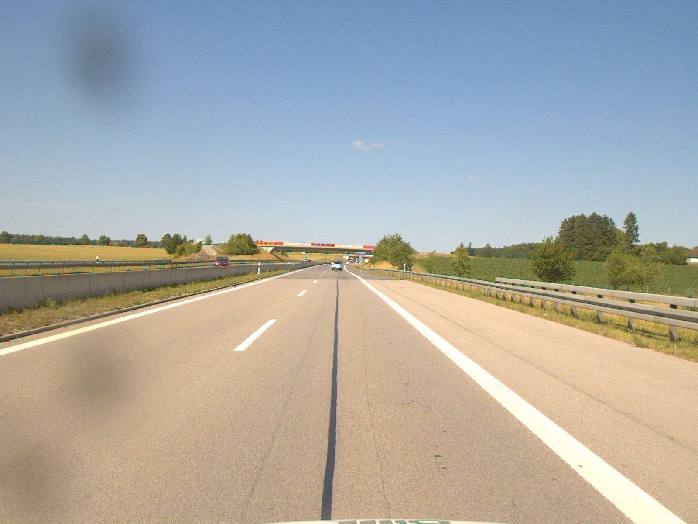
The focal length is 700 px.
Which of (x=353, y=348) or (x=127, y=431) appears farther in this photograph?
(x=353, y=348)

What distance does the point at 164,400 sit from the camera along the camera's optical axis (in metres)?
7.54

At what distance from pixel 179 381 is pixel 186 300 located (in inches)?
658

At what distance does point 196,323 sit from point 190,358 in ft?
18.4

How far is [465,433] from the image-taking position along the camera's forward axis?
248 inches

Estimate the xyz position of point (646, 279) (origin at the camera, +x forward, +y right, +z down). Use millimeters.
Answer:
(76108, 32340, 1852)

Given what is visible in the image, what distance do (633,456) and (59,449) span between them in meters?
4.57

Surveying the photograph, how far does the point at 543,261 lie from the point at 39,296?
66.2 m

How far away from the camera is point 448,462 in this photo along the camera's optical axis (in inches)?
211

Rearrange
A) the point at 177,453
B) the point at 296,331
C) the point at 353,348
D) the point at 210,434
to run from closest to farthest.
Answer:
1. the point at 177,453
2. the point at 210,434
3. the point at 353,348
4. the point at 296,331

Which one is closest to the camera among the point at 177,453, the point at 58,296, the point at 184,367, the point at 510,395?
the point at 177,453

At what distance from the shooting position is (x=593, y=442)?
19.6ft

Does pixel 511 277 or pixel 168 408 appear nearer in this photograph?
pixel 168 408

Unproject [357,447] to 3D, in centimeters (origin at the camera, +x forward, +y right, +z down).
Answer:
(585, 7, 147)

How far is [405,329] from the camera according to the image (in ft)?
50.4

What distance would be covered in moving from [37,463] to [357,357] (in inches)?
245

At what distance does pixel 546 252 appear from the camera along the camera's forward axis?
7733cm

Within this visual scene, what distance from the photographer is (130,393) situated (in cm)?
794

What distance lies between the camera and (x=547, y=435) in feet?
20.6

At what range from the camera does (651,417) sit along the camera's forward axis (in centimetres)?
702

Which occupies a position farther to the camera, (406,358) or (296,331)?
(296,331)

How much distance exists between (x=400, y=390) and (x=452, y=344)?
4.74 metres

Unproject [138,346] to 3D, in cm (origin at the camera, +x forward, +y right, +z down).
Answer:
(1209, -360, 138)
